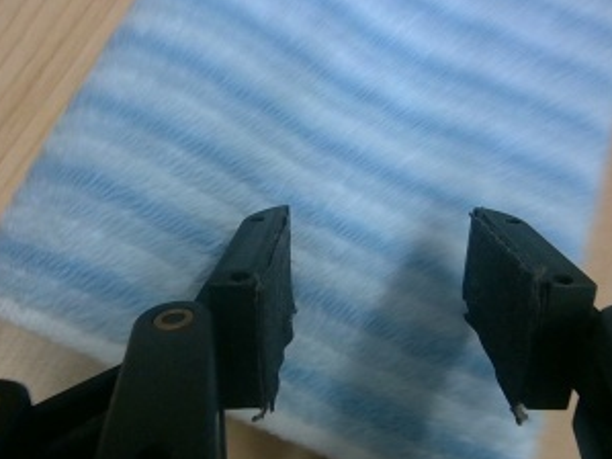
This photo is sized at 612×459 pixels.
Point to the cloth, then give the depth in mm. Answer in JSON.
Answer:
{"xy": [357, 115], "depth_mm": 144}

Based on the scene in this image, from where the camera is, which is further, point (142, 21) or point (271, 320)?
point (142, 21)

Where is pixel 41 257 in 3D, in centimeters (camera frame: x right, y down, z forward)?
(-7.1, 0.7, 12.5)

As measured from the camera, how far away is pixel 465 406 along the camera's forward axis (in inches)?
4.87

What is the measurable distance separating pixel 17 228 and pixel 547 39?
0.597 ft

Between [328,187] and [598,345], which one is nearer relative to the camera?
[598,345]

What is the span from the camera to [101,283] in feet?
0.406

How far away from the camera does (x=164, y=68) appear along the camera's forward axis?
0.139 metres

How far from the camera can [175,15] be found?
143mm

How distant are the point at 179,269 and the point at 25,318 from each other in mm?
40

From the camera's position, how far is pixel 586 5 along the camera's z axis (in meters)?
0.160

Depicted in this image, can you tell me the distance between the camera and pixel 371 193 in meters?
0.138

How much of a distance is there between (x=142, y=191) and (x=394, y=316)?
0.081m

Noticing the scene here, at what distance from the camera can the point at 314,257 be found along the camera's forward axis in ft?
0.432

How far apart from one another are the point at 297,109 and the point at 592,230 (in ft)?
0.343

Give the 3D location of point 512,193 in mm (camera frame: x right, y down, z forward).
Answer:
(68, -12, 142)

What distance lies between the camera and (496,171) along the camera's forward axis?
143 mm
